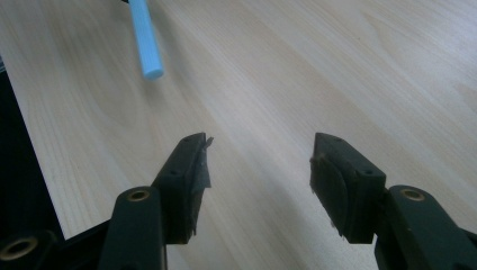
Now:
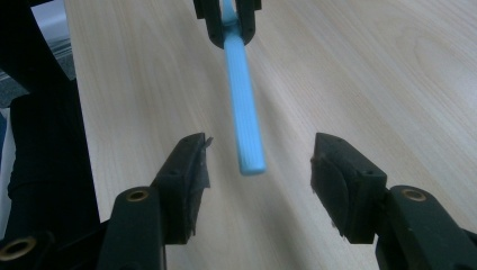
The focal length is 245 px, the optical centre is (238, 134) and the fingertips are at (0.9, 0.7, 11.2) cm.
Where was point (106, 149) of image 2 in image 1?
[36, 104]
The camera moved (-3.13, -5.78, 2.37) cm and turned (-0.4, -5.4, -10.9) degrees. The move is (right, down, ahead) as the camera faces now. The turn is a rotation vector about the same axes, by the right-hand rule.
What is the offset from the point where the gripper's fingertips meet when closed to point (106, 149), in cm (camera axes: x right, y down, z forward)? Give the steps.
Same point in image 1: (36, 104)
Lens distortion: small
Corrected for the turn = (36, 104) rotated by (0.4, 5.4, 10.9) degrees = (80, 71)
Parallax in y = 71 - 149 = -78 px
Pixels from centre = 71 - 134 = -63 px
Depth = (focal length × move down - pixels from centre × move ahead) / parallax = (245 × (-5.78) - (-63) × 2.37) / (-78) = (-1416.1 - (-149.31)) / (-78) = -1266.79 / (-78) = 16.2 cm
Right of the camera = (x - centre x) × depth / focal length = (106 - 238) × 16.2 / 245 = -8.7 cm
Down from the camera = (y - centre y) × depth / focal length = (149 - 134) × 16.2 / 245 = 1.0 cm
Offset = (right, down, depth) - fingertips = (-8.7, 1.0, 16.2) - (0.9, 0.7, 11.2) = (-9.6, 0.3, 5.0) cm
Between the fingers? no
